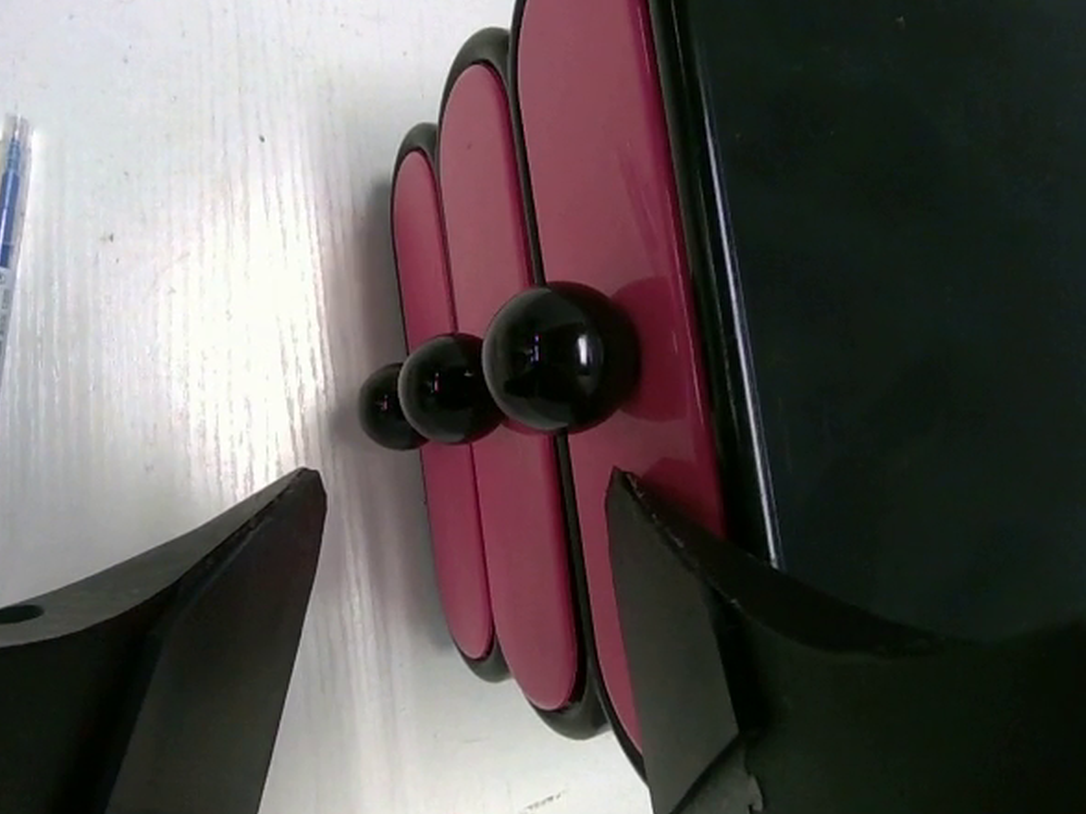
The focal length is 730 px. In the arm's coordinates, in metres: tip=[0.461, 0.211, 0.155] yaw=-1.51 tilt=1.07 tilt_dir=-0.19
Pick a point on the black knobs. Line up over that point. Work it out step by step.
Black knobs: pixel (544, 357)
Where the gripper would land: (328, 495)
Gap right in the image ≈ 0.004 m
Gap up in the image ≈ 0.023 m
Image right, in the arm's axes = (cos(yaw), sin(yaw)) = (cos(-1.51), sin(-1.51)) = (0.061, -0.998)
Image up, in the arm's axes = (-sin(yaw), cos(yaw)) = (0.998, 0.061)
Move = gap right · image right + gap up · image up = 0.004 · (0.061, -0.998) + 0.023 · (0.998, 0.061) = (0.023, -0.003) m
Goal = tip + move = (0.461, 0.211) + (0.023, -0.003) = (0.484, 0.208) m
Distance to move = √(0.023² + (-0.003)²) = 0.023 m
Lined up before the move (within 0.02 m)? 0.023 ≥ 0.02, so no
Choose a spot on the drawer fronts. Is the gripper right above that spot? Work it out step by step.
Drawer fronts: pixel (543, 491)
Where the gripper would land: (328, 495)
Gap right in the image ≈ 0.029 m
Gap up in the image ≈ 0.000 m
Image right, in the arm's axes = (cos(yaw), sin(yaw)) = (cos(-1.51), sin(-1.51)) = (0.061, -0.998)
Image up, in the arm's axes = (-sin(yaw), cos(yaw)) = (0.998, 0.061)
Move = gap right · image right + gap up · image up = 0.029 · (0.061, -0.998) + 0.000 · (0.998, 0.061) = (0.002, -0.029) m
Goal = tip + move = (0.461, 0.211) + (0.002, -0.029) = (0.463, 0.182) m
Distance to move = √(0.002² + (-0.029)²) = 0.029 m
Lined up (within 0.02 m)? 0.029 ≥ 0.02, so no
